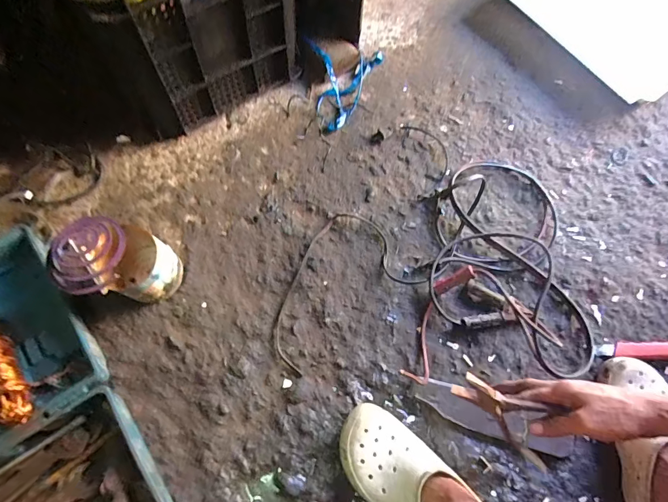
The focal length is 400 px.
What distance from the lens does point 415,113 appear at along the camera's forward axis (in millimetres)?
830

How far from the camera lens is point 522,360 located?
657 millimetres

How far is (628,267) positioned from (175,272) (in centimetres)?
79.0

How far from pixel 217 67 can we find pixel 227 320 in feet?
1.496

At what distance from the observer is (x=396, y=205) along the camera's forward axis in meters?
0.755

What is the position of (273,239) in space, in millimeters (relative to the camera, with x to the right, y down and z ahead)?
(-110, -21, 731)

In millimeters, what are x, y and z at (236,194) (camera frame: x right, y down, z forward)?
(-184, -107, 758)

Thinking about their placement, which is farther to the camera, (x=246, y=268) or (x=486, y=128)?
(x=486, y=128)

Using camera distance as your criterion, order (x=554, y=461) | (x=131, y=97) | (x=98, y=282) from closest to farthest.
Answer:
(x=98, y=282) < (x=554, y=461) < (x=131, y=97)

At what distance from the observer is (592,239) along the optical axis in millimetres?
741

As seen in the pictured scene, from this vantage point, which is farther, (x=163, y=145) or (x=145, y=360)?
(x=163, y=145)

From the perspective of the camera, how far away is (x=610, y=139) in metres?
0.821

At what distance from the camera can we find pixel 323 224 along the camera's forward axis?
747 millimetres

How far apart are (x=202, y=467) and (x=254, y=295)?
0.897 ft

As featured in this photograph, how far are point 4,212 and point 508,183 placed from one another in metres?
0.925

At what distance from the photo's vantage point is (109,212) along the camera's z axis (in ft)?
2.383

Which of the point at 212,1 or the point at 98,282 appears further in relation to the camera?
the point at 212,1

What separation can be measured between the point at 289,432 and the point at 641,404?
0.454 meters

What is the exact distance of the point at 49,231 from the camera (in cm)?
71.1

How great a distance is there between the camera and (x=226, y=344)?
2.175ft

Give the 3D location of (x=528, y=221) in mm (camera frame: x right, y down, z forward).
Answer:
(364, -55, 750)

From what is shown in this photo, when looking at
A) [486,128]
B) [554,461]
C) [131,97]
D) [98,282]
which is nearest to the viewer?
[98,282]

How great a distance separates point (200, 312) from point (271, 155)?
0.329 meters
